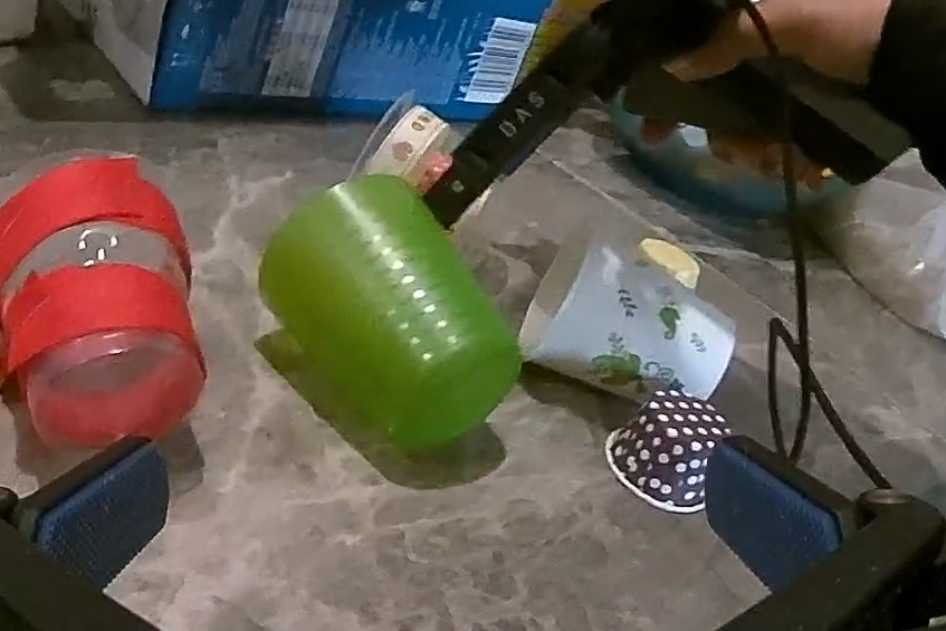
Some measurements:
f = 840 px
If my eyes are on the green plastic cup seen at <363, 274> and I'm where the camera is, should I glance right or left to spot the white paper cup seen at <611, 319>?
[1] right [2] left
[1] right
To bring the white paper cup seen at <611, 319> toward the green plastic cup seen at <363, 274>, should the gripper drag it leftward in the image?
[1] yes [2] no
[1] yes
